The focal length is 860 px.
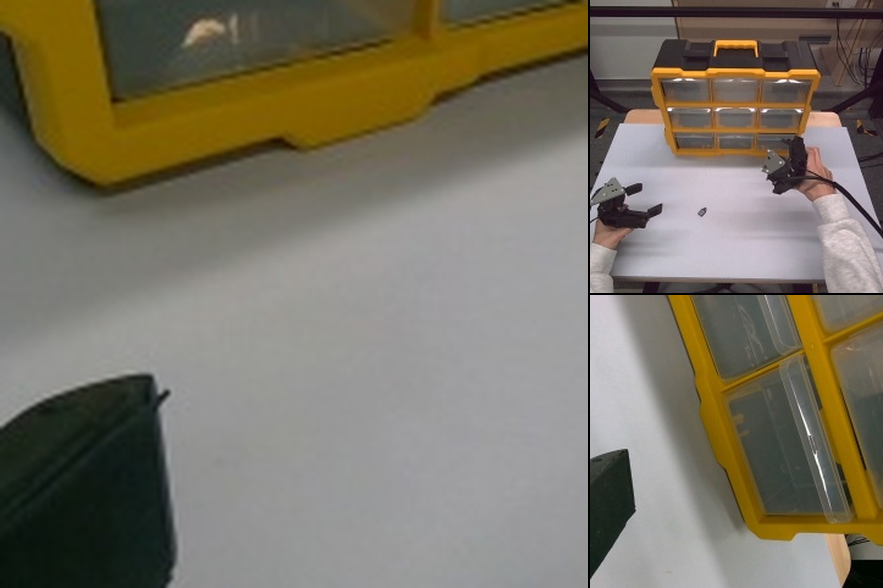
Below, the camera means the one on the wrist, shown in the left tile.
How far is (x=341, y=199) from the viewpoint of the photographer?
27.7cm

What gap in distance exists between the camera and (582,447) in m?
0.195

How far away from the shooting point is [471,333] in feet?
0.748

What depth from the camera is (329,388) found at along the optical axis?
0.697ft

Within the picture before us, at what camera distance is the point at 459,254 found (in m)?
0.255

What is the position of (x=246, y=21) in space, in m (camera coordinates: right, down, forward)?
(-0.013, -0.083, 0.278)

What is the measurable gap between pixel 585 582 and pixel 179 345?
4.54 inches

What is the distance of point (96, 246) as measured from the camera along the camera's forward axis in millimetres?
259

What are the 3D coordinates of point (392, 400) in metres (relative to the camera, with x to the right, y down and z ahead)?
(0.024, 0.026, 0.209)

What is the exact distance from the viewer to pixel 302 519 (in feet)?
0.600

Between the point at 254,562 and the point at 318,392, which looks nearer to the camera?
the point at 254,562

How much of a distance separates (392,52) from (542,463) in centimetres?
16.8

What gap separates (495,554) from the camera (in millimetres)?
173

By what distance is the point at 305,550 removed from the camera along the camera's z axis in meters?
0.176

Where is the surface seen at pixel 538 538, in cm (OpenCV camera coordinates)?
(5.2, 5.3, 17.5)

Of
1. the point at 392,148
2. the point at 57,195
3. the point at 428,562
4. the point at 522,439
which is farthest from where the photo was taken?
the point at 392,148

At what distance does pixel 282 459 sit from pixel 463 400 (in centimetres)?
4.7

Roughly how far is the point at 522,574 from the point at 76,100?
6.60 inches

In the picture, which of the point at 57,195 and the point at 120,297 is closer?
the point at 120,297

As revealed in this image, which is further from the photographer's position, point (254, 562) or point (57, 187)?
point (57, 187)

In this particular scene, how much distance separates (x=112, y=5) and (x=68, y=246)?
0.066 meters

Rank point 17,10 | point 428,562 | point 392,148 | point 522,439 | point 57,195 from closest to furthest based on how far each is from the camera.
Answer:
point 428,562
point 522,439
point 17,10
point 57,195
point 392,148

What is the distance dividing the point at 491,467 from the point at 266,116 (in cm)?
14.1
